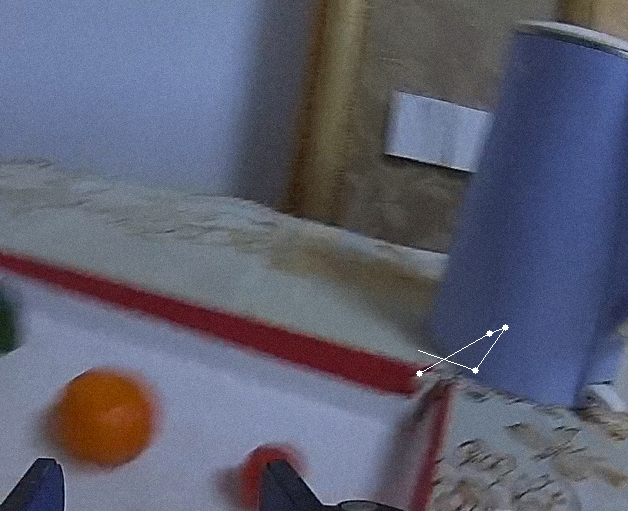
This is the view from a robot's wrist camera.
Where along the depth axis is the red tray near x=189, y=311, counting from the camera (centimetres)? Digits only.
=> 36.7
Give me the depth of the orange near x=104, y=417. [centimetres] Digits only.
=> 25.8
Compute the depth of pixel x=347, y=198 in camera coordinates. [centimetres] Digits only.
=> 97.5
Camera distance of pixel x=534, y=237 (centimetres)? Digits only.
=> 40.7
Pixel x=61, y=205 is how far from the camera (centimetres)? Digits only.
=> 61.0
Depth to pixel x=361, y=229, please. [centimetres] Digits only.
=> 99.0
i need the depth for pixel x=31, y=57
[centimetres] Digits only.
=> 97.8
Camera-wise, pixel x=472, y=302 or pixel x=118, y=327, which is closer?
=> pixel x=118, y=327
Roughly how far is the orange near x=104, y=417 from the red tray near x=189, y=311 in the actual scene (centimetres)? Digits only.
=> 11.5
